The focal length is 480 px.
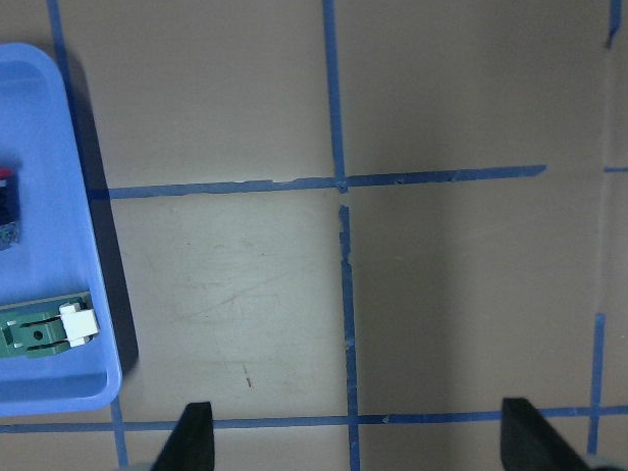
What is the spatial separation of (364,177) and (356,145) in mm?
30

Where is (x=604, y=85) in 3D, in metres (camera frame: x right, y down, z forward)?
(0.247, -0.128, 0.402)

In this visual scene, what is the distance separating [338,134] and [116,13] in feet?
0.69

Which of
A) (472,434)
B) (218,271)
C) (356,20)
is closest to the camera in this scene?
(356,20)

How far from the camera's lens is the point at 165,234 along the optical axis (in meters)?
0.45

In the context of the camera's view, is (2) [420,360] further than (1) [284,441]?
No

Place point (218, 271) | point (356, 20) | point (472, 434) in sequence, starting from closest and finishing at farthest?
point (356, 20)
point (218, 271)
point (472, 434)

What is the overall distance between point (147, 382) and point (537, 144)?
44.4 centimetres

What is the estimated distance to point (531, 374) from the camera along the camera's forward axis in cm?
48.5

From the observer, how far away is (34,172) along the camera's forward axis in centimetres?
43.4

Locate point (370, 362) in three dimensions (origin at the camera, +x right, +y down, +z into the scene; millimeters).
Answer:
(57, 129, 483)

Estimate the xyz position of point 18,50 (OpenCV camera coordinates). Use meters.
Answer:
(-0.243, -0.153, 0.397)

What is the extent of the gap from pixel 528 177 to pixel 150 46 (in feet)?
1.14

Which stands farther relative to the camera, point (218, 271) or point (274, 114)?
point (218, 271)

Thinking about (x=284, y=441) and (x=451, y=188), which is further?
(x=284, y=441)

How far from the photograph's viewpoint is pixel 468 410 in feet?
1.63

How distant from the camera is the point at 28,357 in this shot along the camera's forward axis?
439 mm

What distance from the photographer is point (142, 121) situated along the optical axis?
423mm

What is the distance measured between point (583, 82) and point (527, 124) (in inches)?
2.21

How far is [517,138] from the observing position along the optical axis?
1.368ft

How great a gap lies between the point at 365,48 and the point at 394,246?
177 millimetres

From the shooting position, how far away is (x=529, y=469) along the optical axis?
0.12 m

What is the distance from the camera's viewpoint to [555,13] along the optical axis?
1.272ft
